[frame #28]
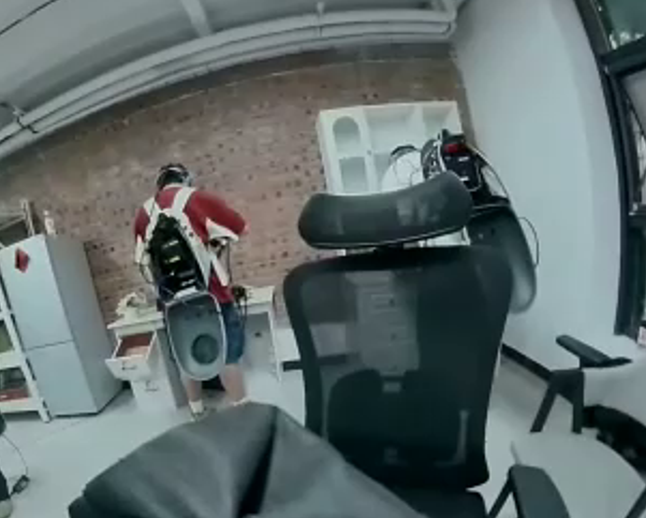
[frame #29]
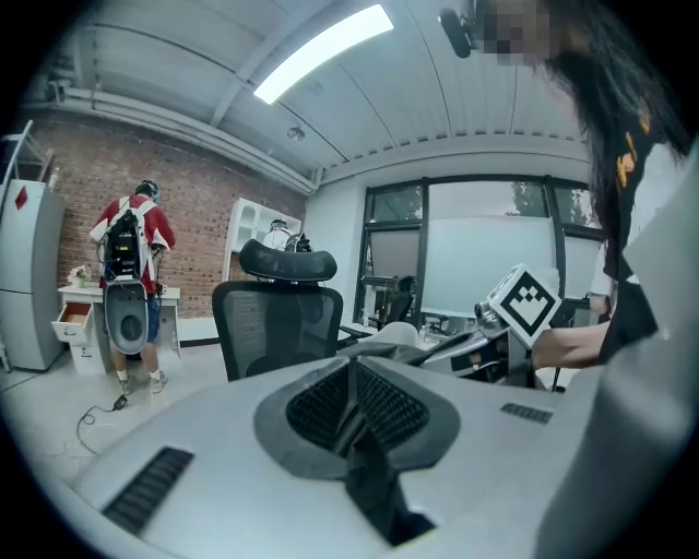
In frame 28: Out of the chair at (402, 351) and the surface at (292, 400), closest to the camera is the chair at (402, 351).
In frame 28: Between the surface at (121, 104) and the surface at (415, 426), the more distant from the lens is the surface at (121, 104).
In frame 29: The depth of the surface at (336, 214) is 2.42m.
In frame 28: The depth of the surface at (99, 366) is 2.07m.
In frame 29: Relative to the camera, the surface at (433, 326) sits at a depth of 1.90m.
